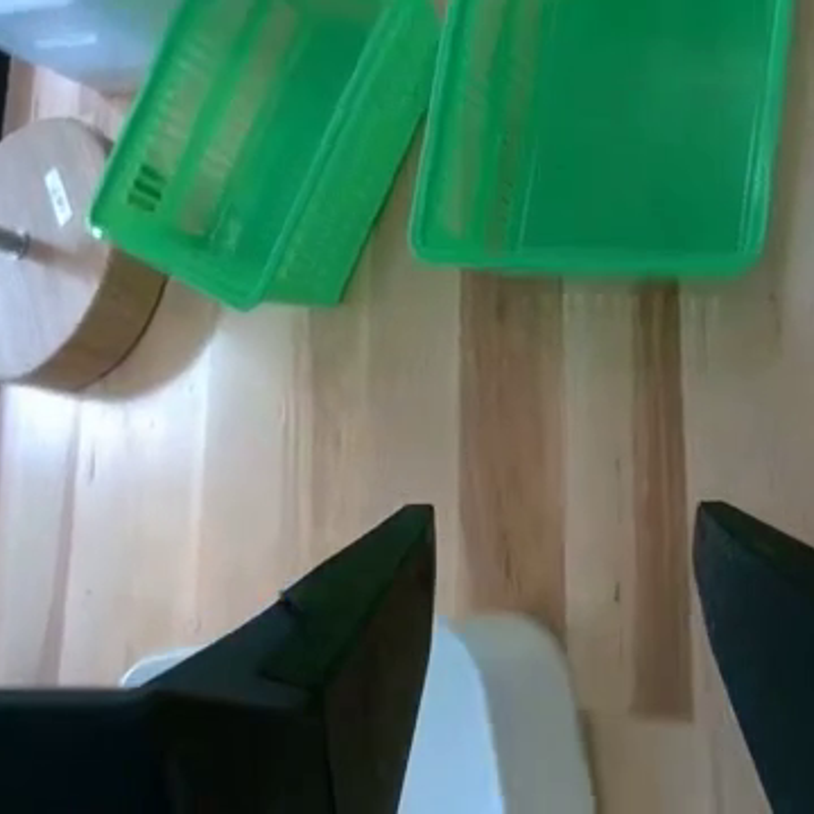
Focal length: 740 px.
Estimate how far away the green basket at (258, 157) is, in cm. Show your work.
Real size ~ 11.7 cm
Edges: (152, 75), (390, 180)
Size in pixels = sqrt((390 - 152)**2 + (180 - 75)**2) = 260 px
Distance from the camera = focal length * real size / size in pixels = 740 * 11.7 / 260 = 33.3 cm
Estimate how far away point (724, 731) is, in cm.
24.0
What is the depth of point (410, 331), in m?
0.311
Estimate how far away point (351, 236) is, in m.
0.310
